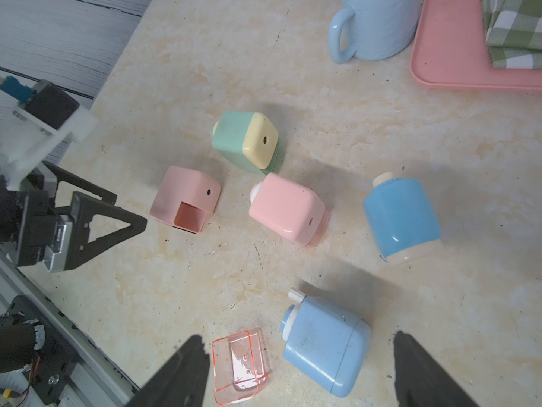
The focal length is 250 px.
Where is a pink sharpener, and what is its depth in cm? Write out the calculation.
Pixel: (184, 199)
Edges: (175, 226), (198, 171)
Size in the image = √((198 − 175)² + (226 − 171)²) = 60 px
True size ≈ 7.5 cm
Depth = focal length × true size / size in the image = 250 × 7.5 / 60 = 31.2 cm
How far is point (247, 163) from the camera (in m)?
0.33
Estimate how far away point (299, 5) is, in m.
0.44
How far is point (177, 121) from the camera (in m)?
0.46
